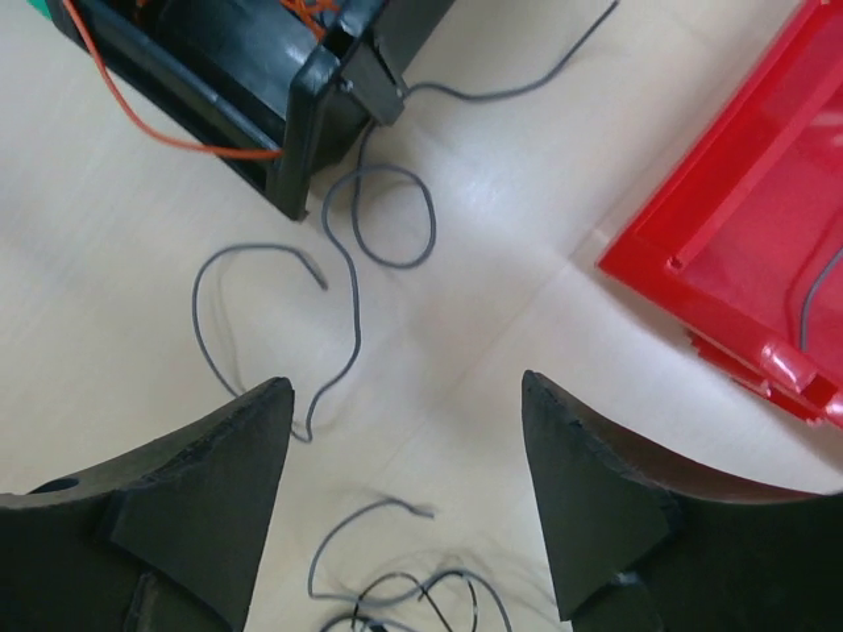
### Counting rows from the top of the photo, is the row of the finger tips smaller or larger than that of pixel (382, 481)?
smaller

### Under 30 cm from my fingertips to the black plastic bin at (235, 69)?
yes

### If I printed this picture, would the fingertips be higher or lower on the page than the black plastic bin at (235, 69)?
lower

